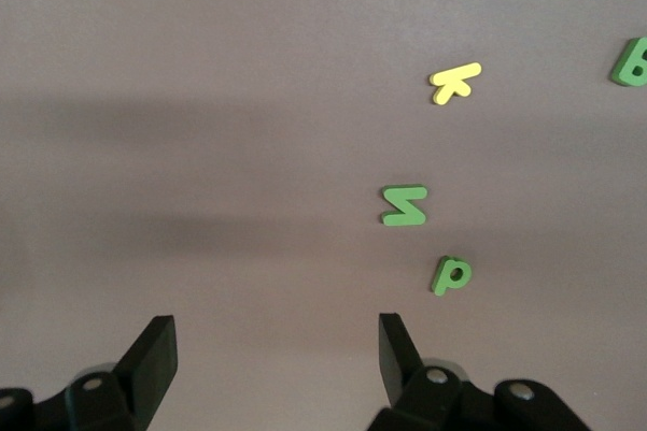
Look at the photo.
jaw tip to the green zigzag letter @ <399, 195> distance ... 6.6in
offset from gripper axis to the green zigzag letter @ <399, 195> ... 3.2in to the right, 1.1in up
